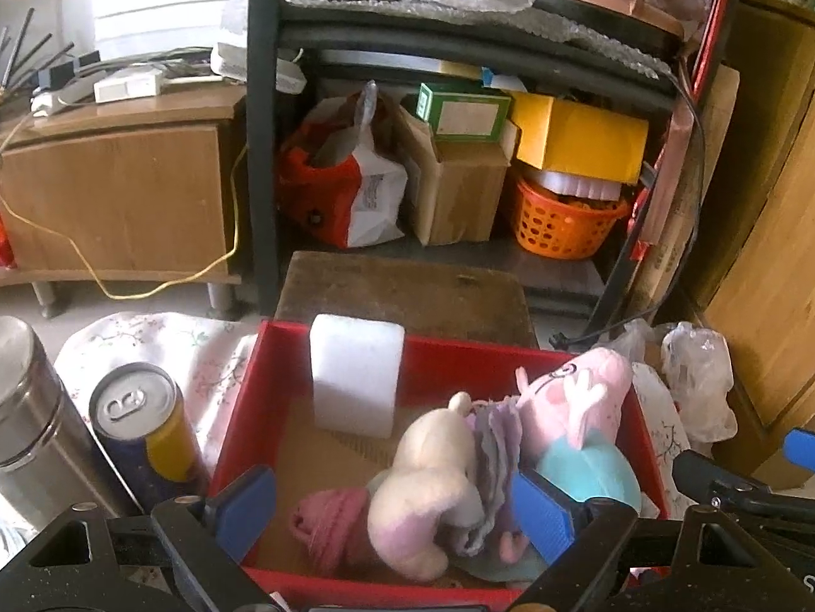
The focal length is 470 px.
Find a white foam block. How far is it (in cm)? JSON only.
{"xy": [354, 355], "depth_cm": 30.5}
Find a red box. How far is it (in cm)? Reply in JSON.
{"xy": [438, 370], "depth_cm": 36.3}
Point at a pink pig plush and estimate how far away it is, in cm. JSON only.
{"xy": [581, 395], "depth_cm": 26.3}
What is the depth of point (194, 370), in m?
0.381
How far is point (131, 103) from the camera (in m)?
0.520
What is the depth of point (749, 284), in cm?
65.2
